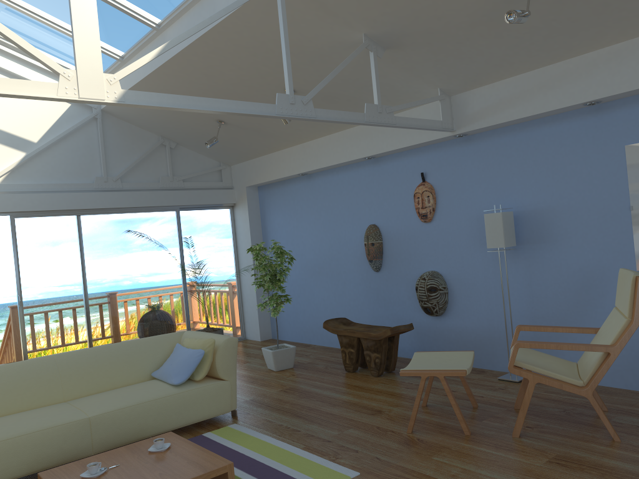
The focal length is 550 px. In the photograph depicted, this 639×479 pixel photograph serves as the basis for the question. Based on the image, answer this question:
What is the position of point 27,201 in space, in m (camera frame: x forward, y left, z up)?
(6.33, 3.34, 0.44)

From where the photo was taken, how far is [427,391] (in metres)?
4.27

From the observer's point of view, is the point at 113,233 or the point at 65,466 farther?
the point at 113,233

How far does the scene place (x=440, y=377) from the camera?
3663 mm

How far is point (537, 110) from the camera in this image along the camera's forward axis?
4.42m

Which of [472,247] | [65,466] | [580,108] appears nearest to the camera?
[65,466]

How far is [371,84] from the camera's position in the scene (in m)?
5.11

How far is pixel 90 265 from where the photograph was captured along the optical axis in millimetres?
6795

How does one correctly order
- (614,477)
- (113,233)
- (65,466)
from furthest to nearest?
(113,233) → (65,466) → (614,477)

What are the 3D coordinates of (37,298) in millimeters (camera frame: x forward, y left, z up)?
(6401, 3259, -682)

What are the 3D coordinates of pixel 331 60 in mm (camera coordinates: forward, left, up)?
(4845, -107, 1571)

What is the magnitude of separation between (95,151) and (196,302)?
2.39m

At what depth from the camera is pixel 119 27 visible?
5.59 metres

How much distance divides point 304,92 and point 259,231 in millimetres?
2869

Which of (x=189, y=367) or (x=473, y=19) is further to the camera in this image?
(x=189, y=367)

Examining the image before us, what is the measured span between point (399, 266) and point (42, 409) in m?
3.60

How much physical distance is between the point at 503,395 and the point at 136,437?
279cm

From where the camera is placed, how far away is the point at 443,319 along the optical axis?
5.55 m

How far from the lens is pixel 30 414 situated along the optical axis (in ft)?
12.5

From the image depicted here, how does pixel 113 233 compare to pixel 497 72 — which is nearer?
pixel 497 72

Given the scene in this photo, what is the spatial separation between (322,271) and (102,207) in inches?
112

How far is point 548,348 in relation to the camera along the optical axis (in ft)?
11.2

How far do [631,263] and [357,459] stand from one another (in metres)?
2.52
